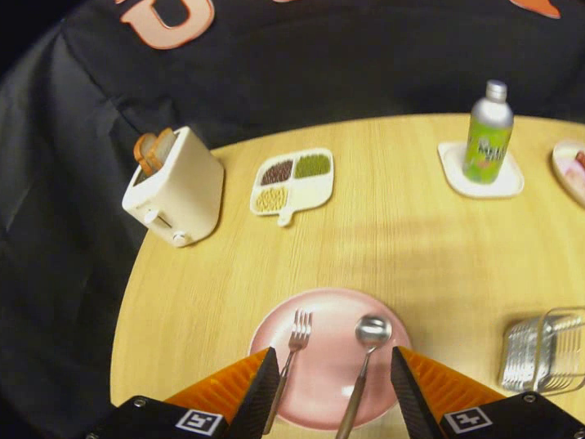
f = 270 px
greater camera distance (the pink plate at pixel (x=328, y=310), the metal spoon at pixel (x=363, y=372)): The pink plate.
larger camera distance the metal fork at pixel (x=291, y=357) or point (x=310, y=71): Point (x=310, y=71).
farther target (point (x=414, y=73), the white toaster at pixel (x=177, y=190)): Point (x=414, y=73).
